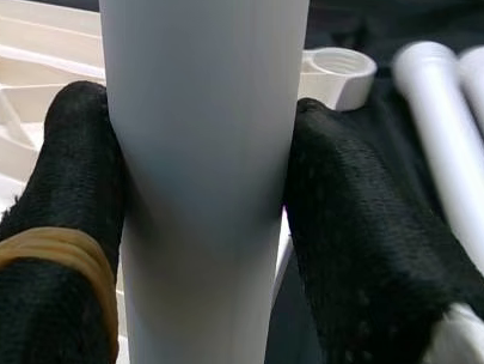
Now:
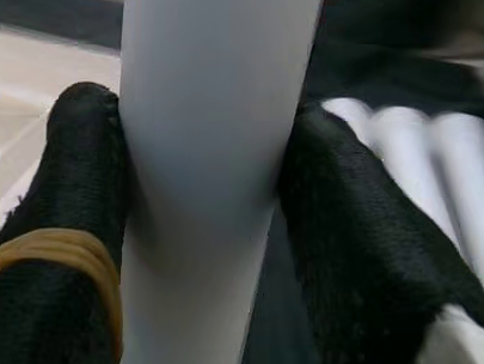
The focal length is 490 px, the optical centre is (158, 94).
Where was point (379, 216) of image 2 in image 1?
on the gripper
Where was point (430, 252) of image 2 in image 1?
on the gripper
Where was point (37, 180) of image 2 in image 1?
on the gripper
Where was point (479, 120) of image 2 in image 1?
out of view
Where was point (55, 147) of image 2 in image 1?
on the gripper
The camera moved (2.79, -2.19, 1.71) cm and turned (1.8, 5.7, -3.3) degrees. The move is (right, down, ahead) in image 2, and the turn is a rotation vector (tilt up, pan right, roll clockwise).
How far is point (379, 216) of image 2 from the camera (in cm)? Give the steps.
In image 1: it moves with the camera, so can't triangulate
Estimated depth ≈ 6.2 cm
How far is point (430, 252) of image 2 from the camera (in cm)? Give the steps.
In image 1: it moves with the camera, so can't triangulate
Estimated depth ≈ 5.9 cm
